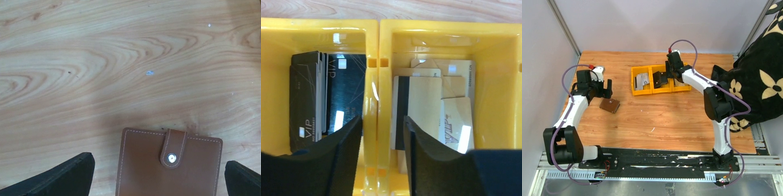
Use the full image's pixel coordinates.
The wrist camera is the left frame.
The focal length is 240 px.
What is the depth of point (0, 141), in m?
0.259
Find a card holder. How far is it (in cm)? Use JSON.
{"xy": [150, 174], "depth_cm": 24.5}
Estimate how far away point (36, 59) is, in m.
0.256
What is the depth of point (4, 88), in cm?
25.6
